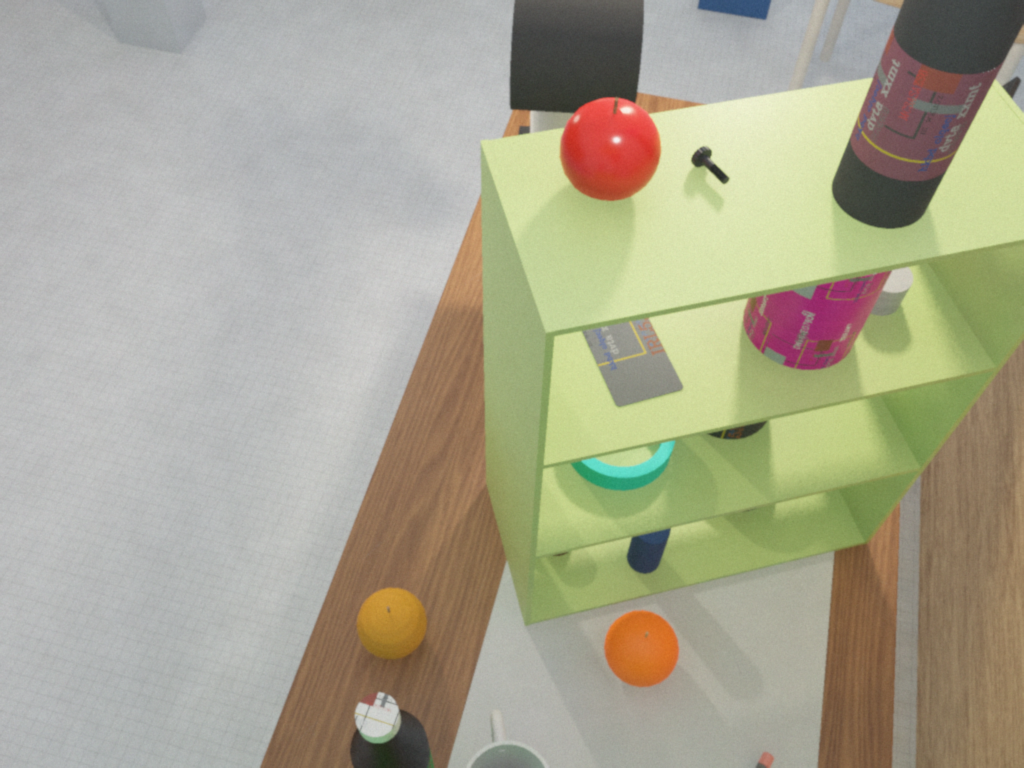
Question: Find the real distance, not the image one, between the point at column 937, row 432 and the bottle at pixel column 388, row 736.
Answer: Roughly 516 mm in a straight line.

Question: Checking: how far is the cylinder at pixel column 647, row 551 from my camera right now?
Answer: Roughly 916 mm.

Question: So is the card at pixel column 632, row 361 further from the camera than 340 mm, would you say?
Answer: Yes.

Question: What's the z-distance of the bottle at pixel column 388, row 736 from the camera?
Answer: It's 660 mm away.

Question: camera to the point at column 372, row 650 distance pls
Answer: It's 883 mm away.

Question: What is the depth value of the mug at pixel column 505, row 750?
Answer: It's 777 mm away.

